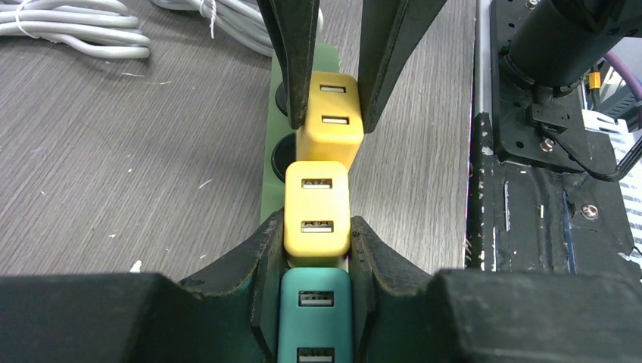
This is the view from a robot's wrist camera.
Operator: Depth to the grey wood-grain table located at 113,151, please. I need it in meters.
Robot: 0.22
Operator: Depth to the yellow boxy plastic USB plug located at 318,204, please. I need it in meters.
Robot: 0.13
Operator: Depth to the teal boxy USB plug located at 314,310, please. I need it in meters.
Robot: 0.11
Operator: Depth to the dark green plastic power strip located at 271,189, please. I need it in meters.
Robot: 0.18
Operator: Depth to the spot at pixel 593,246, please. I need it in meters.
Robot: 0.22
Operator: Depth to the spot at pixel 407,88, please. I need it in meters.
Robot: 0.27
